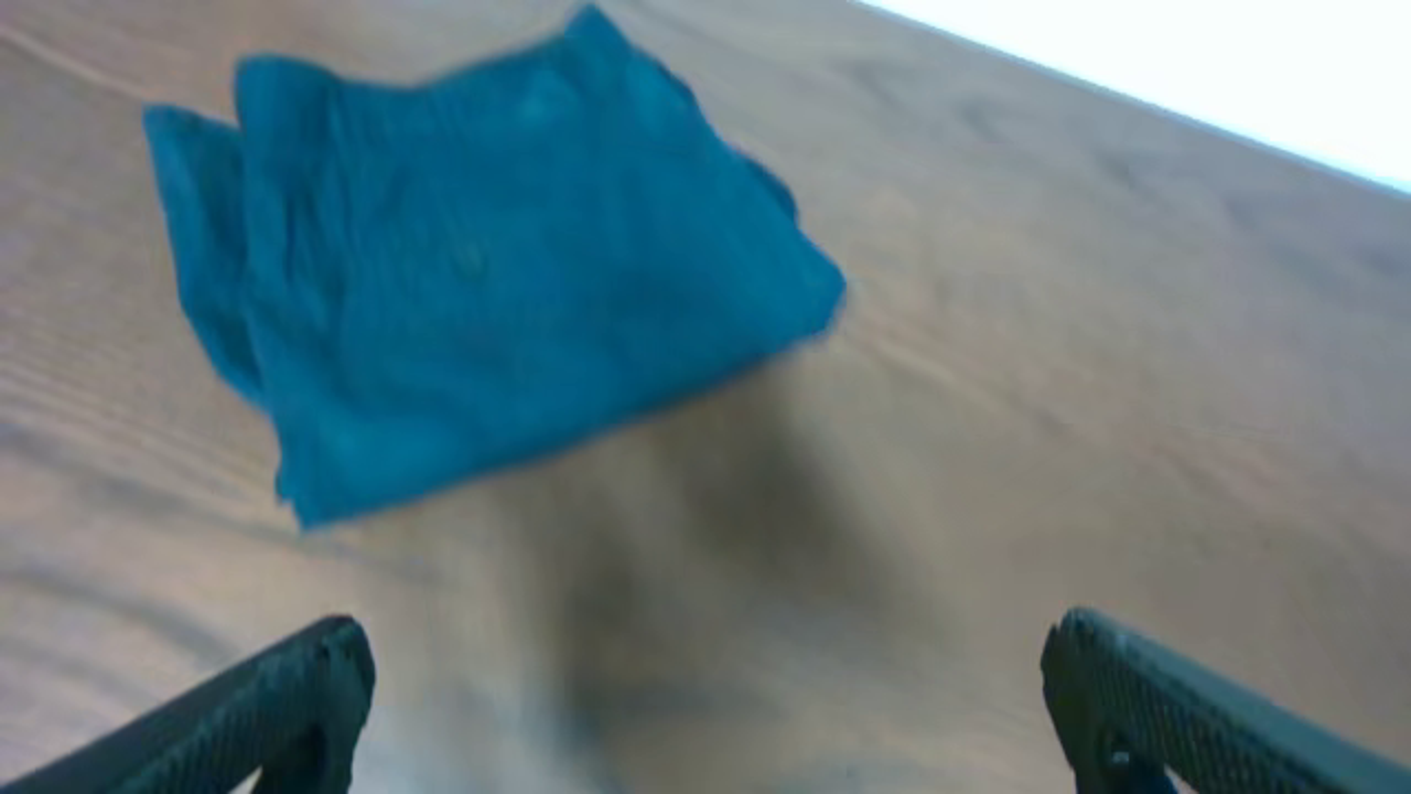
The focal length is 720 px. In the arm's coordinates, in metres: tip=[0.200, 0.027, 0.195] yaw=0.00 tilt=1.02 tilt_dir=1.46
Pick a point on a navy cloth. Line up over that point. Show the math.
Navy cloth: pixel (492, 256)
Going straight down, the gripper lands at: (604, 771)
Gap right in the picture ≈ -0.075 m
Gap up in the picture ≈ 0.218 m
Picture right, in the arm's axes = (cos(yaw), sin(yaw)) = (cos(0.00), sin(0.00)) = (1.000, 0.000)
Picture up, in the arm's axes = (-sin(yaw), cos(yaw)) = (0.000, 1.000)
Move = gap right × picture right + gap up × picture up = -0.075 × (1.000, 0.000) + 0.218 × (0.000, 1.000) = (-0.075, 0.218) m
Target = tip + move = (0.200, 0.027) + (-0.075, 0.218) = (0.125, 0.245) m
Length of the move = √((-0.075)² + 0.218²) = 0.231 m
Lined up before the move (within 0.02 m)? 0.231 ≥ 0.02, so no
